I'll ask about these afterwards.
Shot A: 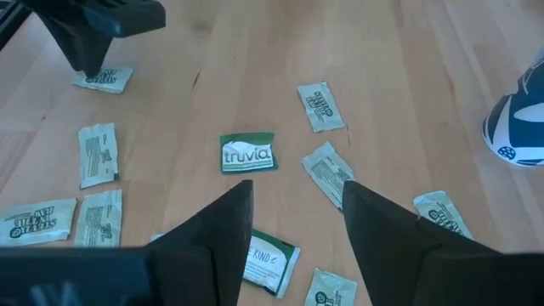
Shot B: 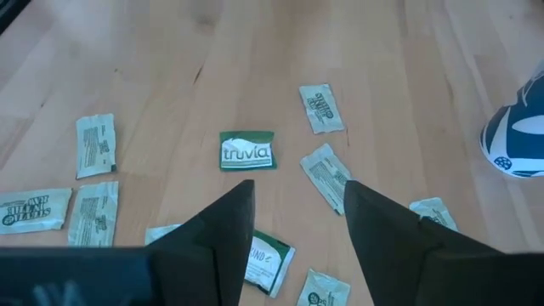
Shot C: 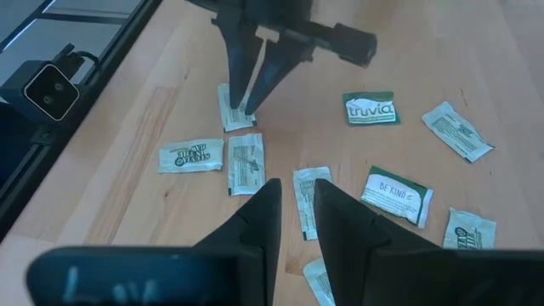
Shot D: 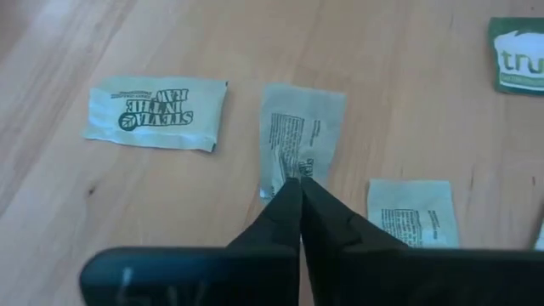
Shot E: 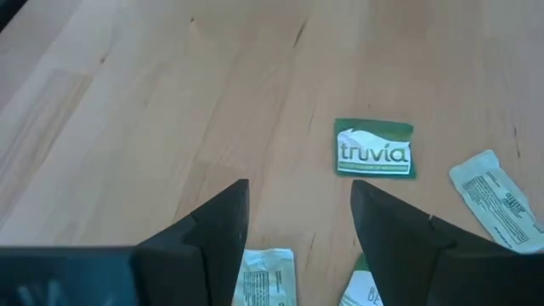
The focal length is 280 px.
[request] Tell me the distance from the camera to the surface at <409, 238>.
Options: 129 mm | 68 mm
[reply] 68 mm
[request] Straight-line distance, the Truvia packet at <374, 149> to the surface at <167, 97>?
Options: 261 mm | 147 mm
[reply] 147 mm
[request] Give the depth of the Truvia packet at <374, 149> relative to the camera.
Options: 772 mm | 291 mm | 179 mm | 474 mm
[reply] 179 mm
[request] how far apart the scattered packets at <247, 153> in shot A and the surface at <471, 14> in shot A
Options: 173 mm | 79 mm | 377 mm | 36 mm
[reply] 377 mm
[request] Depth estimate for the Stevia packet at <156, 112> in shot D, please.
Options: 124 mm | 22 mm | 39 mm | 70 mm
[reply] 124 mm
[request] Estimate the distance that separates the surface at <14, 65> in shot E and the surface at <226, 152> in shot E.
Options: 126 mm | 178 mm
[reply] 178 mm
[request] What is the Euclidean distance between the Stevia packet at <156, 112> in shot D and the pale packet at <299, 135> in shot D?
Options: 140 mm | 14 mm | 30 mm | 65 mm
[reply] 65 mm
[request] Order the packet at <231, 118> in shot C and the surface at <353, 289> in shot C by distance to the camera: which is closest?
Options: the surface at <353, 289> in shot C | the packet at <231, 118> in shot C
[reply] the surface at <353, 289> in shot C
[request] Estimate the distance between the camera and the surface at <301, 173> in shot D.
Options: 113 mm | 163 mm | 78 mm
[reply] 113 mm
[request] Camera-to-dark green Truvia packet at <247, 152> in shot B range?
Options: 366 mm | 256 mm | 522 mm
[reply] 256 mm
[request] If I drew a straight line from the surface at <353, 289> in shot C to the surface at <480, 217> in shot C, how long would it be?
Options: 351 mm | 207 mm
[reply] 207 mm
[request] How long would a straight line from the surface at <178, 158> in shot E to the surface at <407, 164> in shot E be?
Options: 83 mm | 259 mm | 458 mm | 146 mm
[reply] 146 mm
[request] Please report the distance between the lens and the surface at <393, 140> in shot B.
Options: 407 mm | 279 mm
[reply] 279 mm
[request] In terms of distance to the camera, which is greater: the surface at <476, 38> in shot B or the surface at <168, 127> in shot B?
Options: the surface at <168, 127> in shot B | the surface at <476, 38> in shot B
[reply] the surface at <476, 38> in shot B
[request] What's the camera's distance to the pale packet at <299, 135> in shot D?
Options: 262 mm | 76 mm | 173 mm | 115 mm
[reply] 115 mm
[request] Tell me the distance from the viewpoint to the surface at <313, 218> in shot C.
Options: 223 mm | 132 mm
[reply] 223 mm
